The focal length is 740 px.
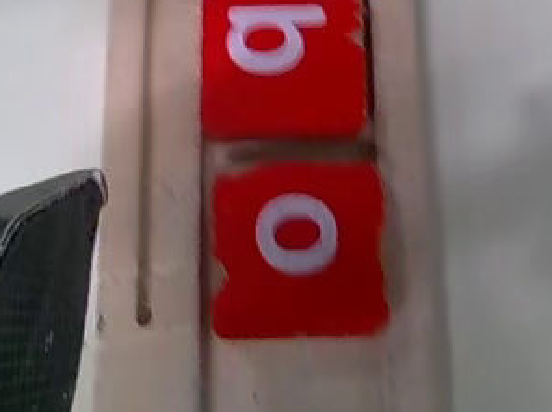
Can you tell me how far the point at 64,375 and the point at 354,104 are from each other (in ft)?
0.242

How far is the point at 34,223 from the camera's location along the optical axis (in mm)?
79

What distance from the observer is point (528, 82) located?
16.1cm

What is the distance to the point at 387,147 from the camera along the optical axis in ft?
0.495

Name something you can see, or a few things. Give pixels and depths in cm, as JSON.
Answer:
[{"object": "wooden tray", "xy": [420, 251], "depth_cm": 15.2}]

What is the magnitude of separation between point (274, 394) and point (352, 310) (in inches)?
1.05

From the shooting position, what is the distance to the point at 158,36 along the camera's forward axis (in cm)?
15.3

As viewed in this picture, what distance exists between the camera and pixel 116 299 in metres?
0.148

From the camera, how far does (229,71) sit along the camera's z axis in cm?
13.7

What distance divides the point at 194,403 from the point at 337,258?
4.2cm

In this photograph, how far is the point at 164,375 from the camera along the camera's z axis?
0.147 m

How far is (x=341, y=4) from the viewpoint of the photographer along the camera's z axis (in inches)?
5.48

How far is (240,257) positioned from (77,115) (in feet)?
0.172

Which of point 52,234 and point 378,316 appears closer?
point 52,234

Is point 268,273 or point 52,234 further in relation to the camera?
point 268,273

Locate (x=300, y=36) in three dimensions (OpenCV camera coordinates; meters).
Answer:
(0.005, -0.032, 0.138)

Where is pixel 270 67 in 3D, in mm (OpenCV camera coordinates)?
(-1, -26, 137)
